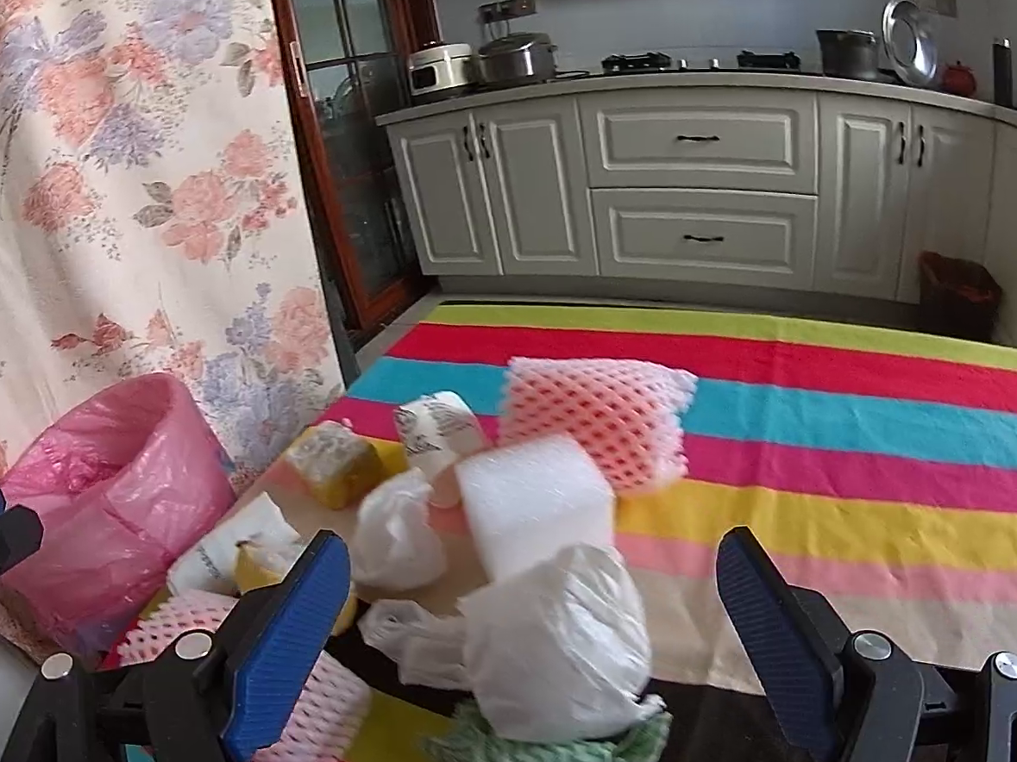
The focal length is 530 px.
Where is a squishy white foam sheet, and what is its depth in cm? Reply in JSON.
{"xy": [536, 497], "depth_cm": 22.9}
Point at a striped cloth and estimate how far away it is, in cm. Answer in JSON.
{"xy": [972, 501], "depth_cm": 24.1}
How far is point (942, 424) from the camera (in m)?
0.30
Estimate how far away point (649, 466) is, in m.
0.27
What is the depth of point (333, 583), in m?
0.10
